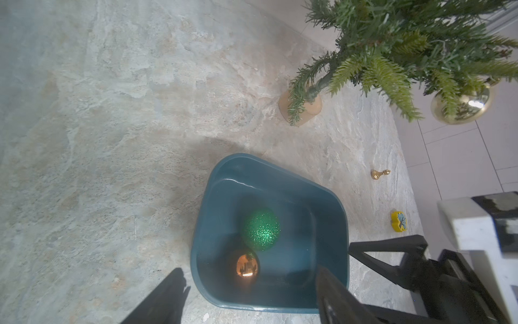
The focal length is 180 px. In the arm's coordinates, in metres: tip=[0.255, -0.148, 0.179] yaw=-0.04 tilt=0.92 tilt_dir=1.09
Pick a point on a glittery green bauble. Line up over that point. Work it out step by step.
Glittery green bauble: pixel (259, 232)
Going straight down, the gripper lands at: (188, 251)
Gap right in the picture ≈ 0.078 m
Gap up in the picture ≈ 0.022 m
Picture right, in the arm's axes = (cos(yaw), sin(yaw)) = (cos(-0.04), sin(-0.04)) = (0.999, -0.040)
Picture up, in the arm's axes = (-sin(yaw), cos(yaw)) = (0.040, 0.999)
Move = gap right × picture right + gap up × picture up = 0.078 × (0.999, -0.040) + 0.022 × (0.040, 0.999) = (0.079, 0.019) m
Goal = tip + move = (0.255, -0.148) + (0.079, 0.019) = (0.334, -0.129) m
Distance to move = √(0.079² + 0.019²) = 0.081 m
Lined up before the move (within 0.02 m)? 0.081 ≥ 0.02, so no
